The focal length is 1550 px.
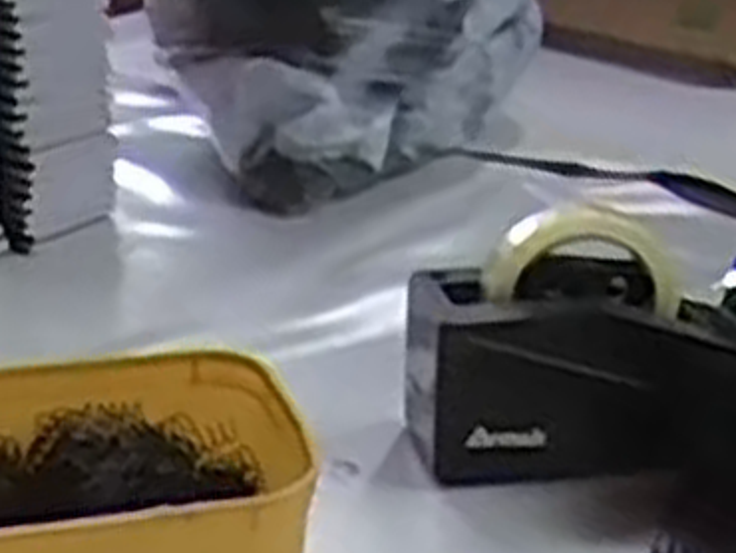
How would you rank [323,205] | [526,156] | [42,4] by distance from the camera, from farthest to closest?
[526,156], [323,205], [42,4]

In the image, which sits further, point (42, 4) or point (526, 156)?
point (526, 156)

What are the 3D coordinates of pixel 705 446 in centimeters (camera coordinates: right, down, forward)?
(16.9, 8.5, 80.4)

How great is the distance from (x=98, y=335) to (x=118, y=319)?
18 millimetres

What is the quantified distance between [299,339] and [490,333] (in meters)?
0.240

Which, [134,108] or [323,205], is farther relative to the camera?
[134,108]

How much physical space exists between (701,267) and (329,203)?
28.4 centimetres

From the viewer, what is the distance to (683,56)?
5.368 feet

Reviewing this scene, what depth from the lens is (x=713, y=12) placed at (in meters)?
1.618

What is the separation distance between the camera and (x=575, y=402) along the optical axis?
0.806 meters

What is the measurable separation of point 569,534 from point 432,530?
6.7 cm

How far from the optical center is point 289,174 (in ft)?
3.976

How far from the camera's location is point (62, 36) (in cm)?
108.3

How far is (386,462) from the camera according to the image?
84.1 cm

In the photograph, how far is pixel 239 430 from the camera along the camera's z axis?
793 mm

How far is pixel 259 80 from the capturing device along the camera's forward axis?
1.188 m

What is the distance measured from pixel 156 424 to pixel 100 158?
0.402m

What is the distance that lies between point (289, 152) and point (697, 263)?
31.9 centimetres

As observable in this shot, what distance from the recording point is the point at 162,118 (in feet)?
4.614

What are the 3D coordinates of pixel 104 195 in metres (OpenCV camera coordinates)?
(-0.199, -0.061, 1.165)

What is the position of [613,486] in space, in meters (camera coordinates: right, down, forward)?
(0.125, 0.106, 0.813)

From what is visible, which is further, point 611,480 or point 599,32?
point 599,32

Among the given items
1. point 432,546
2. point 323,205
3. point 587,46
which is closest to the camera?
point 432,546
